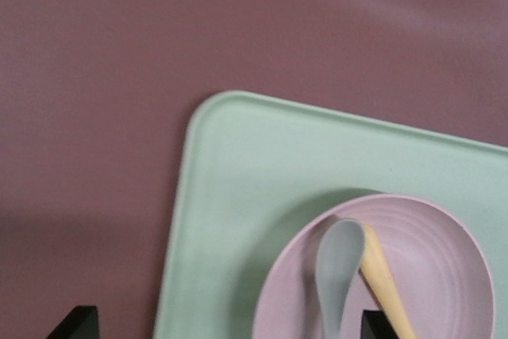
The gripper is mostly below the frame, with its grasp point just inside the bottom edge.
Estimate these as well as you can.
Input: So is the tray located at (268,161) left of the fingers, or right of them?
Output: right
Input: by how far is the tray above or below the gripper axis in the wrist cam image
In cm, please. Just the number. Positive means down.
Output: -5.2
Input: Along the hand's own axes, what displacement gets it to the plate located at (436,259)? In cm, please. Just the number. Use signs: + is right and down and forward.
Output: (14.7, 2.5, 17.5)
